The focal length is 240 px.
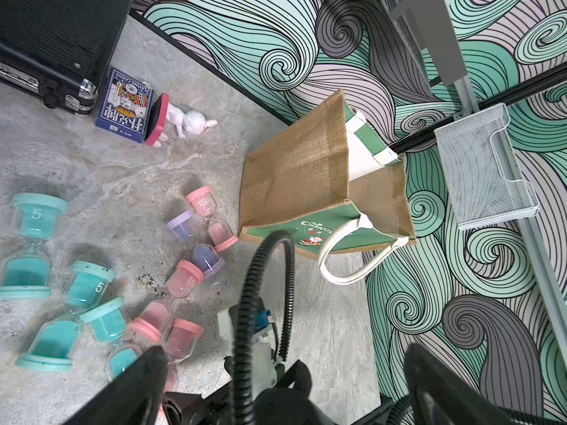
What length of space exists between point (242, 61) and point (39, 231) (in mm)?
483

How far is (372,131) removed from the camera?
42.8 cm

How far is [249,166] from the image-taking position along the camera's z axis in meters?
0.501

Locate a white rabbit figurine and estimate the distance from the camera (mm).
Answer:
[188, 122], 407 mm

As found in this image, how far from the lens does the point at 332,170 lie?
34.6 cm

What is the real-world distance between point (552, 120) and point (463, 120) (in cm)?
17.9

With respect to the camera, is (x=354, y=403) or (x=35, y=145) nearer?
(x=35, y=145)

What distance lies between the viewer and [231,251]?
0.442 meters

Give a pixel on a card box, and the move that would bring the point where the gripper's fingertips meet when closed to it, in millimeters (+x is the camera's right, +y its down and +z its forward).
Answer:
(124, 105), offset (-235, -200, 261)

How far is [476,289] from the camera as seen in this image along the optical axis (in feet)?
2.048

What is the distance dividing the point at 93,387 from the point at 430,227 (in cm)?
82.6

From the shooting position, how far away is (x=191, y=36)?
496 millimetres

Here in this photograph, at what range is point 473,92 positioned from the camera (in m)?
0.613

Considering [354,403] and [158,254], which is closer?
[158,254]

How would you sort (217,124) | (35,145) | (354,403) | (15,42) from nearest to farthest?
(15,42) → (35,145) → (217,124) → (354,403)

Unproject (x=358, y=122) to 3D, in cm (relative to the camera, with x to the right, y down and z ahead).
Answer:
(12.7, -14.3, 40.7)

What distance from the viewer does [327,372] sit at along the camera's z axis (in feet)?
1.775

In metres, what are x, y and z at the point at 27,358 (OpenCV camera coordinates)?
(-0.238, 0.128, 0.219)

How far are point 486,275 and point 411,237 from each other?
357 millimetres
